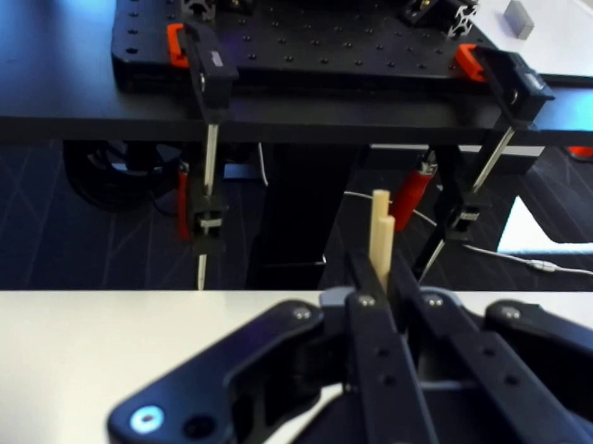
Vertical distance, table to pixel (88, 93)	0.139 metres
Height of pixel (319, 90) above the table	0.142 metres
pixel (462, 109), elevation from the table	0.142 metres
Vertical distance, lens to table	0.298 metres
